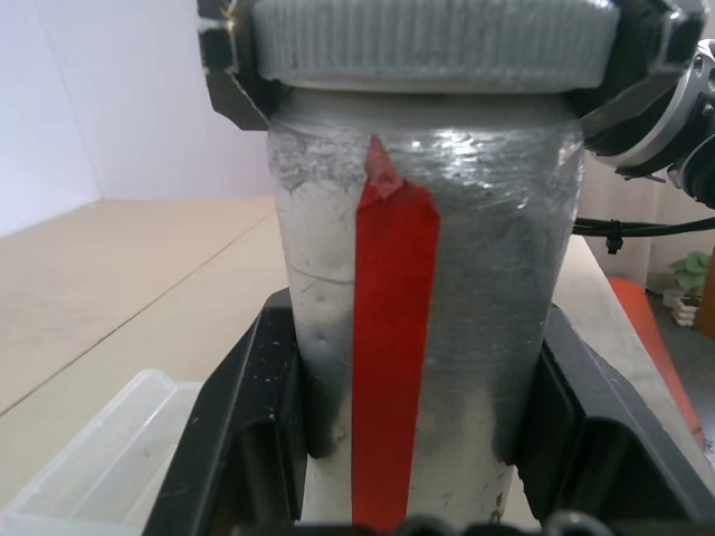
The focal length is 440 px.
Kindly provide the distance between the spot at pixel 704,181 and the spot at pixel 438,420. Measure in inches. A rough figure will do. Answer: 10in
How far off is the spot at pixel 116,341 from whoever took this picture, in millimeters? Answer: 348mm
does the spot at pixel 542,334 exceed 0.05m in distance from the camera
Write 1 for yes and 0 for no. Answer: 1
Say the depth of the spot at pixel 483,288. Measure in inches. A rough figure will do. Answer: 2in
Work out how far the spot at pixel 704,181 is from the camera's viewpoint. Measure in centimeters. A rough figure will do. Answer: 23cm
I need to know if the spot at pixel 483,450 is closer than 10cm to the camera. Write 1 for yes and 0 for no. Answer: 1
